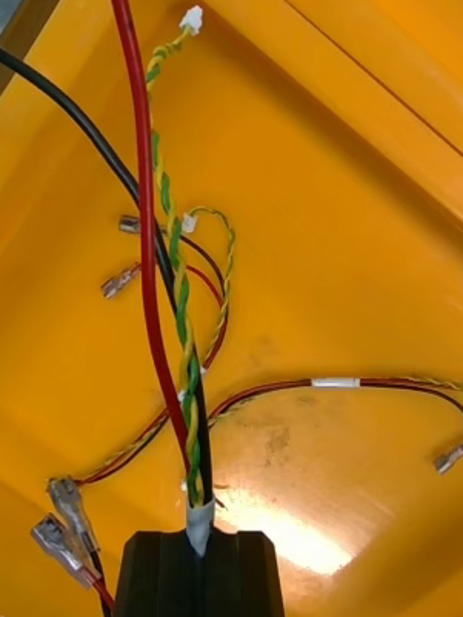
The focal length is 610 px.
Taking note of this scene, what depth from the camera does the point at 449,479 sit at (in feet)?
1.064

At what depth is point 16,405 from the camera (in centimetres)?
32.1

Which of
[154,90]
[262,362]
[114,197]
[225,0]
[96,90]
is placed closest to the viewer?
[225,0]

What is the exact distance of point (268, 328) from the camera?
0.291m

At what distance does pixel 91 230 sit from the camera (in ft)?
0.902

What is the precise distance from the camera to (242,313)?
289 millimetres

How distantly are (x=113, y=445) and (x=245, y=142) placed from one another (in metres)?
0.175

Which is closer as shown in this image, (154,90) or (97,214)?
(154,90)

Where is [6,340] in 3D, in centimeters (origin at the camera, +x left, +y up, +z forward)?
(11.3, -1.6, 30.4)

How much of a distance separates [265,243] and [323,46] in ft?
0.355

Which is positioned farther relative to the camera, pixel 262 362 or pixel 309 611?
pixel 309 611

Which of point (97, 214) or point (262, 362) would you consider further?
point (262, 362)

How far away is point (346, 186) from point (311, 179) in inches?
0.61

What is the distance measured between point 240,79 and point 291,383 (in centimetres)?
14.6

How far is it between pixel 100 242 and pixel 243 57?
0.104 m

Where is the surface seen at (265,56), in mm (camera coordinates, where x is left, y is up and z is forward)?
(-11, 78, 182)

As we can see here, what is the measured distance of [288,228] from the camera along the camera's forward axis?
27.0cm

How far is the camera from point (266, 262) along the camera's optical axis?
27.7 cm

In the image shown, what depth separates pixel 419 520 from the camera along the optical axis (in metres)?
0.337

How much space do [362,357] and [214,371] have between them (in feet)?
0.234

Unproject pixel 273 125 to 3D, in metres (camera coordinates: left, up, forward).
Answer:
(-0.017, 0.077, 0.251)

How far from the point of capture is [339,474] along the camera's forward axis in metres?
0.326

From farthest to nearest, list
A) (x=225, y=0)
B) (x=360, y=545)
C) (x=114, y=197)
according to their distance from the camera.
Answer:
(x=360, y=545) > (x=114, y=197) > (x=225, y=0)
